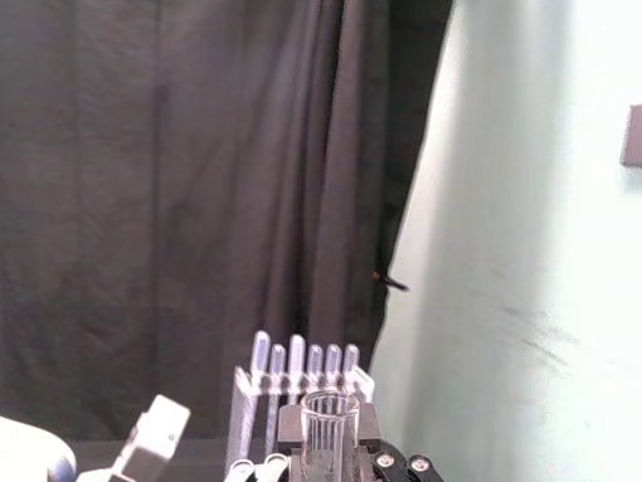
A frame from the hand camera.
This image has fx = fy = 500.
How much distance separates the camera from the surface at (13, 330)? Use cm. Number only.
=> 117.3
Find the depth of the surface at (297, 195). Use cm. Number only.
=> 103.5
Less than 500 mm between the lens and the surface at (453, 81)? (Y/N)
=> N
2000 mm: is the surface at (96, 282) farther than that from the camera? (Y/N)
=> N
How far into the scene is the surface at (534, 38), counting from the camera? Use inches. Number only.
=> 38.1
